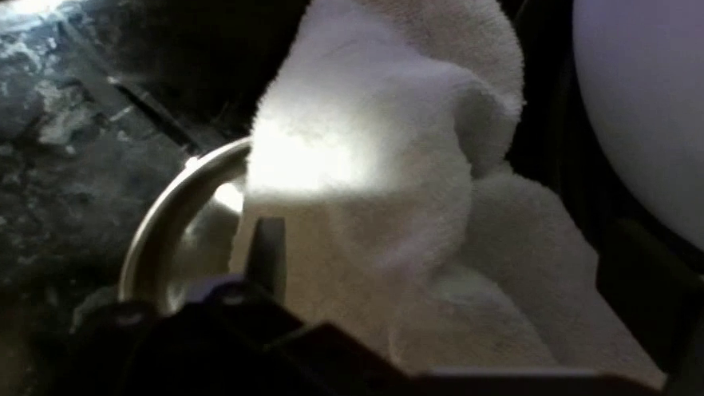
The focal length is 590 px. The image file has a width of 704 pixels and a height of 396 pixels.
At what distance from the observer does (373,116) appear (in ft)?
0.582

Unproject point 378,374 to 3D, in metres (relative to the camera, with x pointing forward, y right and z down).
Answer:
(0.089, 0.004, 0.026)

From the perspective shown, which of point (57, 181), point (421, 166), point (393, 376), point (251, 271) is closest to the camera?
point (393, 376)

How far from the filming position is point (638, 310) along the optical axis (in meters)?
0.144

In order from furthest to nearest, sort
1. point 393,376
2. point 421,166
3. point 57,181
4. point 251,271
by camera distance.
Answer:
point 57,181, point 421,166, point 251,271, point 393,376

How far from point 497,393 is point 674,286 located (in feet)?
0.199

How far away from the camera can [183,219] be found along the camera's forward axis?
20.1 cm

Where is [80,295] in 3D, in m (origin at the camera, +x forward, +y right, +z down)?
(0.204, -0.096, 0.034)

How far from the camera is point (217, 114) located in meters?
0.209

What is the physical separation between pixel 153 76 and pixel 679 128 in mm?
166

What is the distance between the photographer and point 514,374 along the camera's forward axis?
0.324ft

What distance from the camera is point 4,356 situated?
20.0 centimetres

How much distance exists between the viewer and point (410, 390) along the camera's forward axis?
8.4 centimetres

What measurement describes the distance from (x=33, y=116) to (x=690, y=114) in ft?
0.656

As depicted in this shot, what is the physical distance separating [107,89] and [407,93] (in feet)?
0.338

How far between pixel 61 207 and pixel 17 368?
5.8 centimetres

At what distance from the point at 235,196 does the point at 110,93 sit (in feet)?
0.182

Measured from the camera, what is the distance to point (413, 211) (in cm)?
17.6

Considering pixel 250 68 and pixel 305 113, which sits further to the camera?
pixel 250 68

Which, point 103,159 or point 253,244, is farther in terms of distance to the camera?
point 103,159

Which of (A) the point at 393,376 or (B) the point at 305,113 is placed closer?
(A) the point at 393,376

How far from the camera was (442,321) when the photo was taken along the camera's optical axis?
0.572 ft

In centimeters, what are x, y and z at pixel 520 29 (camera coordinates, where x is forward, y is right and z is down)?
(23.6, 6.7, -6.8)
